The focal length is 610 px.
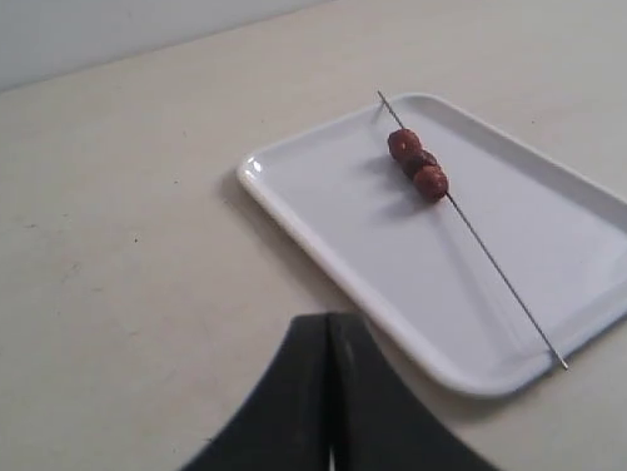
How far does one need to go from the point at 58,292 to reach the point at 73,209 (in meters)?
0.08

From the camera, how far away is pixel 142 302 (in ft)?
1.20

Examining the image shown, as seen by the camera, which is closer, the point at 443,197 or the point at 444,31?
the point at 443,197

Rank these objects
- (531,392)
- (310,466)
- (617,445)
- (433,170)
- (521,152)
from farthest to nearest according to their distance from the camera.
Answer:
(521,152)
(433,170)
(531,392)
(617,445)
(310,466)

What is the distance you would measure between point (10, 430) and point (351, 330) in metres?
0.26

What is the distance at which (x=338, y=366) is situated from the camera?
95mm

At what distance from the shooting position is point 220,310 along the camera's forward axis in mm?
359

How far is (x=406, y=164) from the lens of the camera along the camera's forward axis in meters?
0.44

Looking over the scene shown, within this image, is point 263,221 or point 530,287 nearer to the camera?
point 530,287

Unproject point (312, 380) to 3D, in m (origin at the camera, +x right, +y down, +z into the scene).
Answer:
(0.000, 0.021, 0.092)

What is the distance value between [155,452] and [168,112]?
33.0cm

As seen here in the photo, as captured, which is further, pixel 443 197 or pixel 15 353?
pixel 443 197

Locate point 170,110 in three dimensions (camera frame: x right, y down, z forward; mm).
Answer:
(-127, -111, 545)

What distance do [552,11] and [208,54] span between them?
0.38 m

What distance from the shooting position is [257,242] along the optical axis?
15.77 inches

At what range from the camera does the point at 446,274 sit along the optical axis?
36.4 cm

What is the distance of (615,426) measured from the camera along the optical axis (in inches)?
11.39

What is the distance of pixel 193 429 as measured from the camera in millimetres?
302

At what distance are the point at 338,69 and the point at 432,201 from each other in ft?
0.76

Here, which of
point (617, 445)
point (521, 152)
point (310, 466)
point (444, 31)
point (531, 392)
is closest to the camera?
point (310, 466)

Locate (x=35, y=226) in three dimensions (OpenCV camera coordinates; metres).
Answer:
(-0.192, -0.007, 0.431)

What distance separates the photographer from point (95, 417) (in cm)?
31.1

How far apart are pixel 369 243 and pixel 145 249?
145 millimetres
